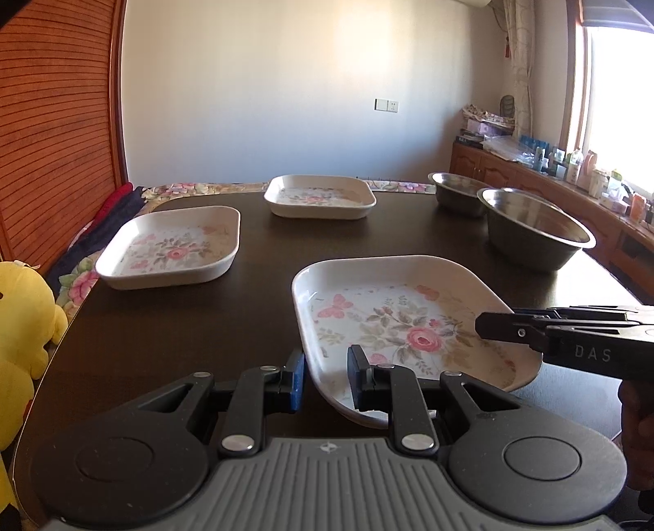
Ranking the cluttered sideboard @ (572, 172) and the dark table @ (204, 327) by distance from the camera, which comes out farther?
The cluttered sideboard
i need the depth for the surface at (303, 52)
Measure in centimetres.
~153.2 centimetres
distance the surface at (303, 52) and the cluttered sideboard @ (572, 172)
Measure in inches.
~70.4 inches
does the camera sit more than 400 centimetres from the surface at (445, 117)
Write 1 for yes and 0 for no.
0
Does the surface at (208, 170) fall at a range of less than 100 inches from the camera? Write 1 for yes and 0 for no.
1
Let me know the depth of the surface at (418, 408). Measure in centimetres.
~7.0 centimetres
